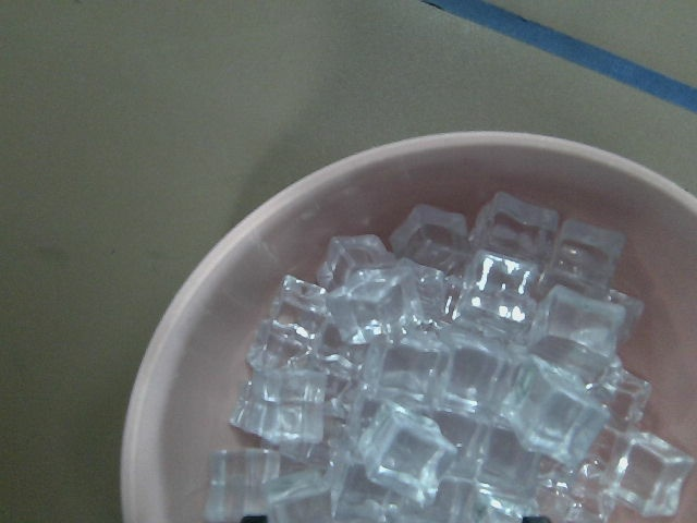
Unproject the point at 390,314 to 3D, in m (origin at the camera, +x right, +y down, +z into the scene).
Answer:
(0.014, 0.019, 0.174)

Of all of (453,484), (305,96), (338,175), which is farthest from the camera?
(305,96)

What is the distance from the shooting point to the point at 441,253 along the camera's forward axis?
187mm

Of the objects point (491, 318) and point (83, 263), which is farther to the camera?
point (83, 263)

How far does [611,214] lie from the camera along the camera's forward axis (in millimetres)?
160

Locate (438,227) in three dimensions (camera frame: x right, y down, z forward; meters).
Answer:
(0.033, -0.012, 0.188)

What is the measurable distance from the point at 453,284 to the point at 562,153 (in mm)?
62

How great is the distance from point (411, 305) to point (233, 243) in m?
0.070

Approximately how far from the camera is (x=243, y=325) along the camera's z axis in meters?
0.185

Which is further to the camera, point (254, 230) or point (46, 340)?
point (46, 340)

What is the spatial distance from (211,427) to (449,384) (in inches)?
3.50

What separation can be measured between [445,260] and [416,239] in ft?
0.045

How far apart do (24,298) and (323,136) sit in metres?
0.160

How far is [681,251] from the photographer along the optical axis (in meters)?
0.154

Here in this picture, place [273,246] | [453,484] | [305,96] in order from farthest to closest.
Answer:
[305,96], [453,484], [273,246]

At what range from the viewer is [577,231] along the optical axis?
0.174 m

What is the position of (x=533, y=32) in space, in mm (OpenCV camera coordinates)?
(83, -103, 227)

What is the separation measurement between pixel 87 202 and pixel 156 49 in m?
0.076

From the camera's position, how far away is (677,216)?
14.3cm

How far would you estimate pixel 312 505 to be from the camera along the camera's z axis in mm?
181

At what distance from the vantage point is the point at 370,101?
22.9 cm

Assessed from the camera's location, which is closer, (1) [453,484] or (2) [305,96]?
(1) [453,484]

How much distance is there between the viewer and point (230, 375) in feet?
0.625
